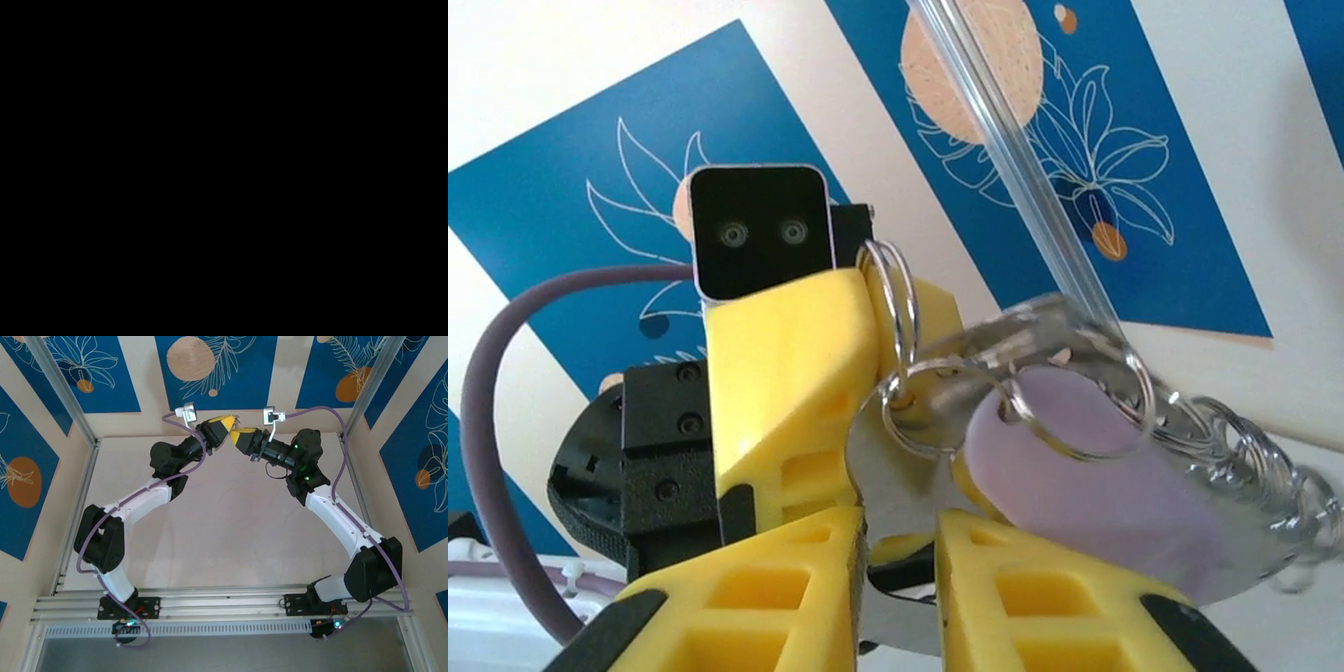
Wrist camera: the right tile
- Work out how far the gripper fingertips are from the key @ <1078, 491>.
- 0.032 meters
